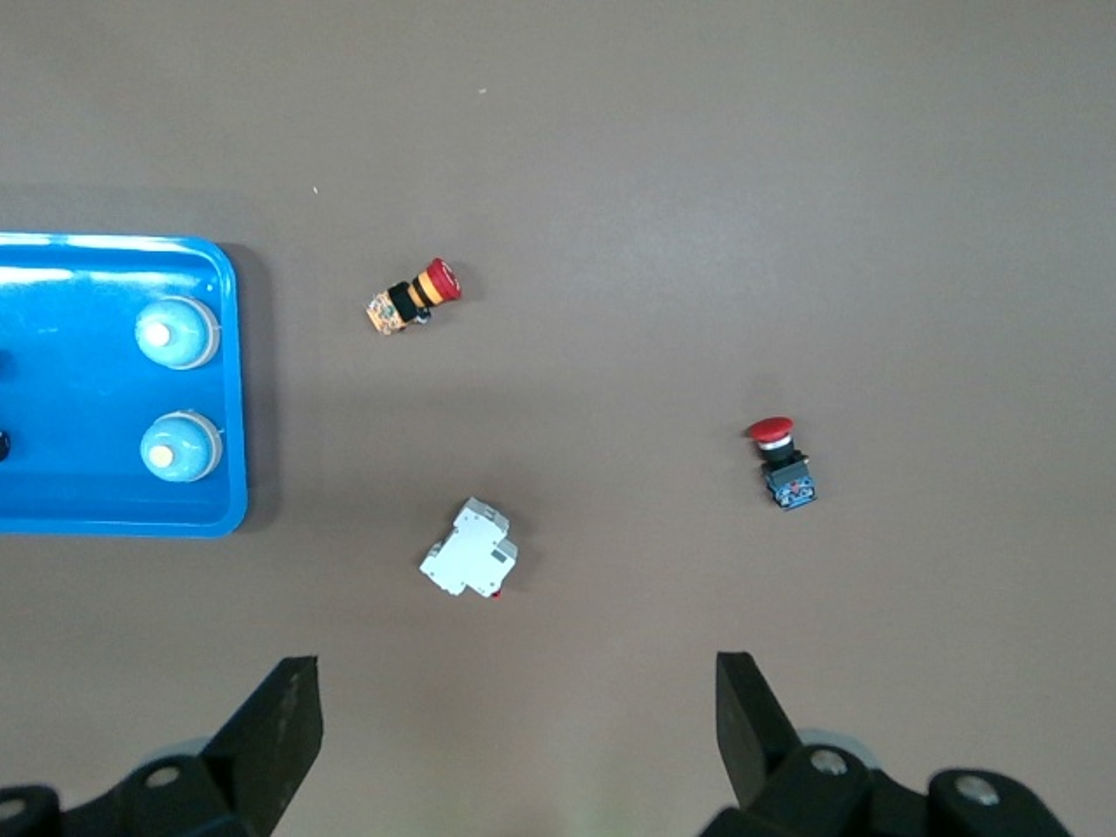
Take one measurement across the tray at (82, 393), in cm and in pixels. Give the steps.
True size ≈ 26.4 cm
Edges: (123, 236), (123, 534)
Size in pixels = 534 − 236 = 298 px
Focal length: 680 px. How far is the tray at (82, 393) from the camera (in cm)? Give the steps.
Depth = focal length × true size / size in pixels = 680 × 26.4 / 298 = 60.2 cm
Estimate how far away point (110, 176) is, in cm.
58.2
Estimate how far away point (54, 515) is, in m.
0.620
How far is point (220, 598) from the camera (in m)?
0.649
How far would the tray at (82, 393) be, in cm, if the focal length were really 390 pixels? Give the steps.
Depth = focal length × true size / size in pixels = 390 × 26.4 / 298 = 34.6 cm
